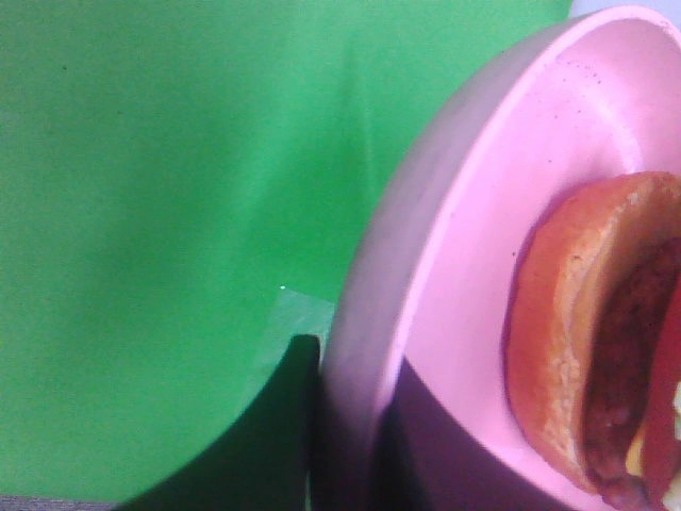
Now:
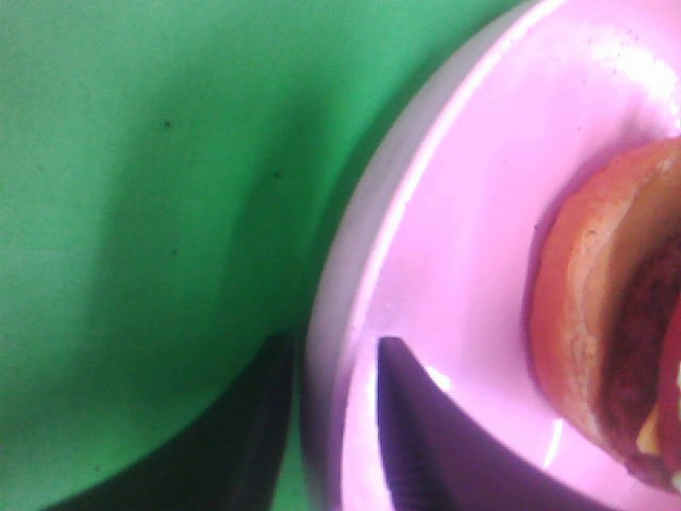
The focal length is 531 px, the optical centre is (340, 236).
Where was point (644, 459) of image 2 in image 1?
moved
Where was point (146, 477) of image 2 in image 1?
on the gripper
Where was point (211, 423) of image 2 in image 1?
on the gripper
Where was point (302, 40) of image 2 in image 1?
[141, 63]
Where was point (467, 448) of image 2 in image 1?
on the gripper
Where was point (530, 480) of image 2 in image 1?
on the gripper
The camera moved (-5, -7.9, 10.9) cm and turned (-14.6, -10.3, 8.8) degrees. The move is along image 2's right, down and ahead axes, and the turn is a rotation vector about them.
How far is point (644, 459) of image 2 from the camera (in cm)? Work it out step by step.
In image 1: it moved, so can't triangulate
Estimated depth ~ 13.1 cm
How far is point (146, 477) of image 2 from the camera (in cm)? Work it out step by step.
In image 1: it moves with the camera, so can't triangulate
Estimated depth ~ 6.2 cm
